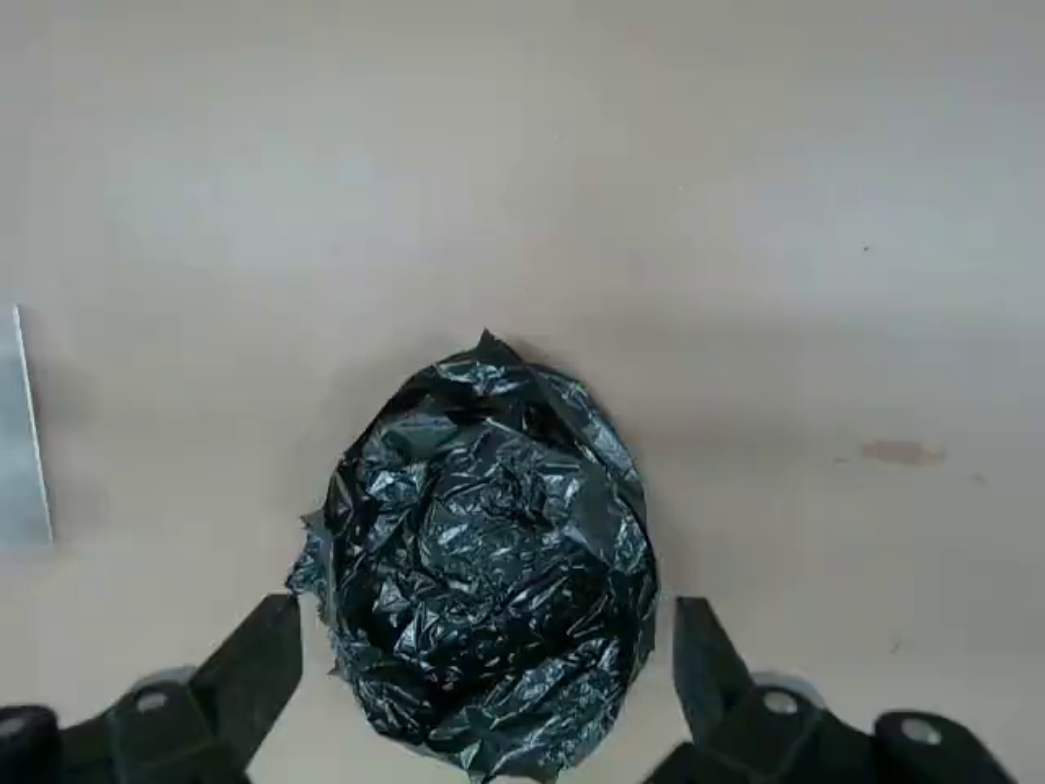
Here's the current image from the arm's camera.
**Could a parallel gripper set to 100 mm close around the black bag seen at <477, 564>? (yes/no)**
no

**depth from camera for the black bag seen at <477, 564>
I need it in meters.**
0.598 m

